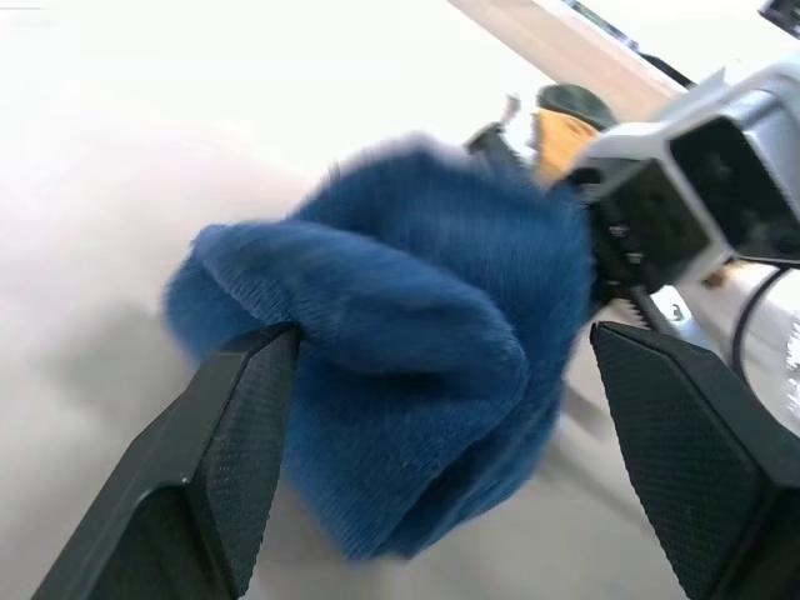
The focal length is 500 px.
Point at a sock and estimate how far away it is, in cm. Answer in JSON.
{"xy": [400, 364], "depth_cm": 9.9}
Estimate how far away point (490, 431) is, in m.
0.10
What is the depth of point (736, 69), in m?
0.16
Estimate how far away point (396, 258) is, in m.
0.10
